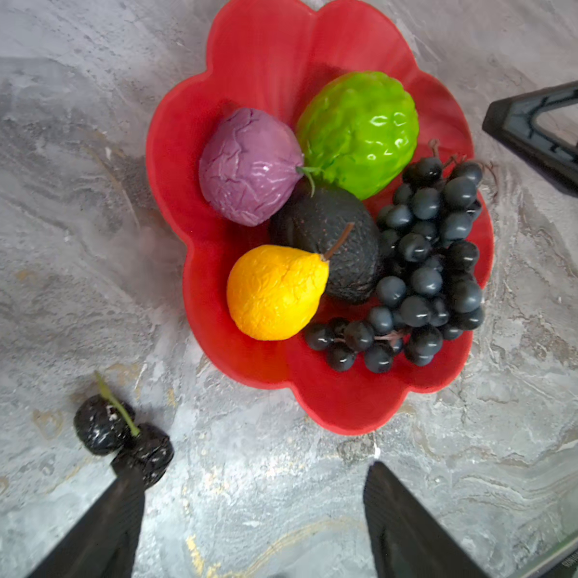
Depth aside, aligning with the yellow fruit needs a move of 1 cm right and 2 cm up.
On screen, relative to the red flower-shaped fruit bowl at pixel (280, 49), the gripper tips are lower.
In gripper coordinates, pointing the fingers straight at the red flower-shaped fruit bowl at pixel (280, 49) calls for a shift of 2 cm right and 13 cm up.
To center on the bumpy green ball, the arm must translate right.
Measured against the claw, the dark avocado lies right.
